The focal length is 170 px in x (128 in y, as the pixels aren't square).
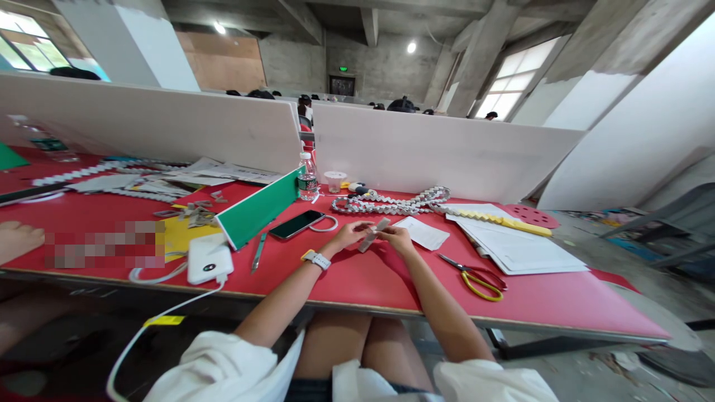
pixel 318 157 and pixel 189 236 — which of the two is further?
pixel 318 157

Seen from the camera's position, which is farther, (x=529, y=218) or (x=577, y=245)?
(x=577, y=245)

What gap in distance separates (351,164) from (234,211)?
0.481m

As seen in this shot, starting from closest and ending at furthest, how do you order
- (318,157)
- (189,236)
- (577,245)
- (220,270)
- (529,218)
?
(220,270)
(189,236)
(318,157)
(529,218)
(577,245)

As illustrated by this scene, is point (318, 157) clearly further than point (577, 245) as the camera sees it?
No

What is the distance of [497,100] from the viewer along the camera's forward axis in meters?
4.341

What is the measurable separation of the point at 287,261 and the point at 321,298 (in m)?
0.143

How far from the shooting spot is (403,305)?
0.347 meters

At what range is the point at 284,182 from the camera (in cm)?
54.2

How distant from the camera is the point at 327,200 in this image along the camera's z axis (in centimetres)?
67.0

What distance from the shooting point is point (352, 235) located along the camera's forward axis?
41.4 centimetres

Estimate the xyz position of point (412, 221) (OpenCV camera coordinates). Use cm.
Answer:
(17.0, 8.6, 58.0)

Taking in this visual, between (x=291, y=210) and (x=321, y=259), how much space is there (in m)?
0.292

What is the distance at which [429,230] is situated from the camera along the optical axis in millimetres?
547

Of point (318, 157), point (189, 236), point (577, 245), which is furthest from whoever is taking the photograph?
point (577, 245)

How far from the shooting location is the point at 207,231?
0.477 m

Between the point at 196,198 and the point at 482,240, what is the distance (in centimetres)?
92.9

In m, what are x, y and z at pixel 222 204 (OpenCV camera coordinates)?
(-0.450, 0.009, 0.569)

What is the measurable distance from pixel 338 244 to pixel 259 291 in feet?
0.633

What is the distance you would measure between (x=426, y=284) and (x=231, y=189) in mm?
729

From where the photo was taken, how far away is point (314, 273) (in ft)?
1.145

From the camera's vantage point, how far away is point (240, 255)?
0.418 metres

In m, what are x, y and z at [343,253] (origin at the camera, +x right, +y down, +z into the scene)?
(-0.044, 0.172, 0.447)
